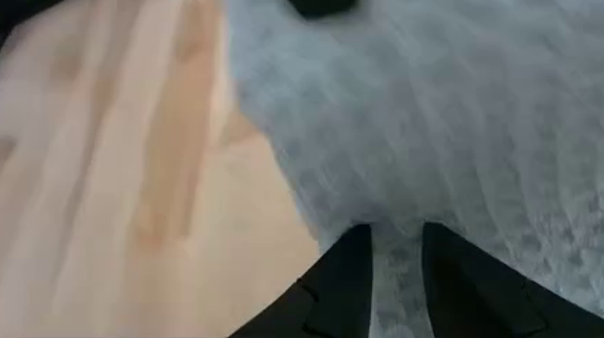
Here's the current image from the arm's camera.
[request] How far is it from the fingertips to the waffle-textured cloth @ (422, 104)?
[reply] About 3.5 cm from the waffle-textured cloth @ (422, 104).
